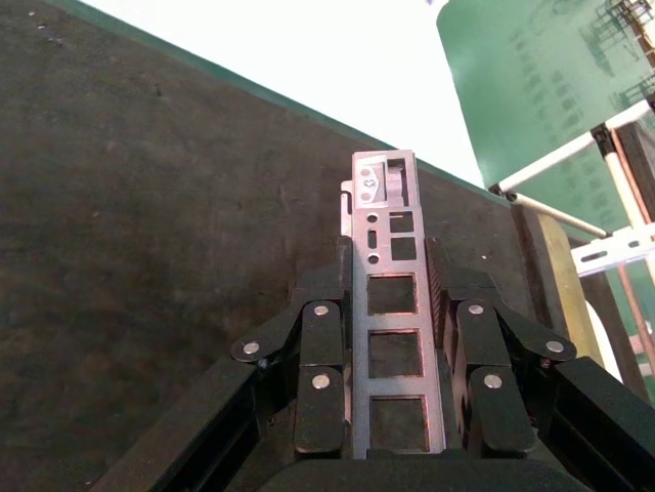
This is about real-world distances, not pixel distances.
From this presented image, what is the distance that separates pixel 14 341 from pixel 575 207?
2.095 metres

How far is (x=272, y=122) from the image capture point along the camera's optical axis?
22.7 centimetres

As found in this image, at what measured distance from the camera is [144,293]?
157 millimetres

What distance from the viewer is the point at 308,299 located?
0.129 meters

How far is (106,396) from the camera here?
0.455 ft

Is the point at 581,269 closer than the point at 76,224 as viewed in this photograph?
No

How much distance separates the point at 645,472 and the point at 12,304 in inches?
6.34

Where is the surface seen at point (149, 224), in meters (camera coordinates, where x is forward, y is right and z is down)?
(0.168, -0.064, -0.008)

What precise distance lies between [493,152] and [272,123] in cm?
194.3

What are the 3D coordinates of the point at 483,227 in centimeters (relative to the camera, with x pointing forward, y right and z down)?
(30.2, 10.9, -1.3)

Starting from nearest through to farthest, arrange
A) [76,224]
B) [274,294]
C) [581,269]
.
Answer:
[76,224] → [274,294] → [581,269]

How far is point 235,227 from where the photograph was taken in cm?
19.0

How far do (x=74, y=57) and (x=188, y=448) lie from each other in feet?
0.523

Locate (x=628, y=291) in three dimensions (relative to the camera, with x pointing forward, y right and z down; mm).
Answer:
(1505, 1082, 163)

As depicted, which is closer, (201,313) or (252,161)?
(201,313)

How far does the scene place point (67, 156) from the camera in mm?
160

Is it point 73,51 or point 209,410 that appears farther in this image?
point 73,51

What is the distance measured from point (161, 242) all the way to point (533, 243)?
261 mm

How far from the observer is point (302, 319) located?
11.9 cm

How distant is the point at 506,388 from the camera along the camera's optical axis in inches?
3.56

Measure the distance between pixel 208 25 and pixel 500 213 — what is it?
29.4cm

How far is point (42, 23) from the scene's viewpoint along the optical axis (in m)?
0.175

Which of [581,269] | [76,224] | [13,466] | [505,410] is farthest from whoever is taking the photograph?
[581,269]
